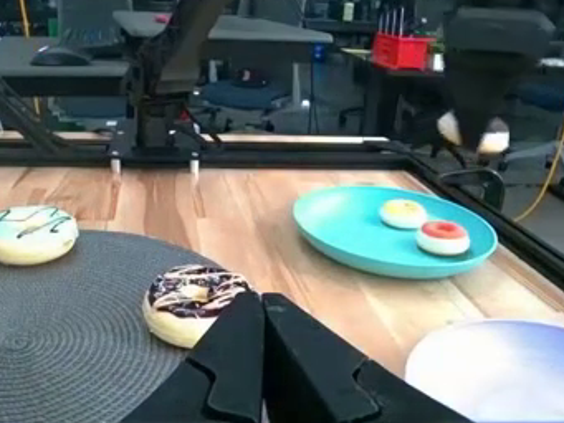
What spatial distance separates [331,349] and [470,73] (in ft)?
1.115

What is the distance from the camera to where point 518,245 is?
0.590 meters

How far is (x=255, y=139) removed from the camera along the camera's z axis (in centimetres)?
87.9

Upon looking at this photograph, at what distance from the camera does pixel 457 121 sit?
15.89 inches

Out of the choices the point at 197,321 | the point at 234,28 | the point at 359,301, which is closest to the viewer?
the point at 197,321

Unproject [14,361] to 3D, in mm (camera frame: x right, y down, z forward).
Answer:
(-183, 102, 342)

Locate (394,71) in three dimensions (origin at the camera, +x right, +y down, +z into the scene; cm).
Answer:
(50.8, -64.6, 257.3)

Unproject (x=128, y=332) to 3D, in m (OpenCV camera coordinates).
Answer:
(-0.115, 0.091, 0.385)

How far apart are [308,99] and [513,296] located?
3033 mm

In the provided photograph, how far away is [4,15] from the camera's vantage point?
10.680 feet

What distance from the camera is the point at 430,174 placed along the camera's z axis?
778mm

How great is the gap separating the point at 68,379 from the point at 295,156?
1.822 feet

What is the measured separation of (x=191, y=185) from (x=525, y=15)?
1.463ft

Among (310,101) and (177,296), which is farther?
(310,101)

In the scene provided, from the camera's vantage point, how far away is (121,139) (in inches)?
30.47

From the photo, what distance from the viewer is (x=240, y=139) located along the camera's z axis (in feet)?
2.878

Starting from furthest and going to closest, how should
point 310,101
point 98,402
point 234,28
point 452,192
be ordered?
point 310,101 → point 234,28 → point 452,192 → point 98,402

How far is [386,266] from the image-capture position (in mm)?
486

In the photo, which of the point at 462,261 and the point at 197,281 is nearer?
the point at 197,281

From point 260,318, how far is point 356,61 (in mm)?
3020

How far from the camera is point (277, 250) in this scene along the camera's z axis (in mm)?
539

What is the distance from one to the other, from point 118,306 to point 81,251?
10.9 centimetres

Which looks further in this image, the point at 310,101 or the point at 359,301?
the point at 310,101
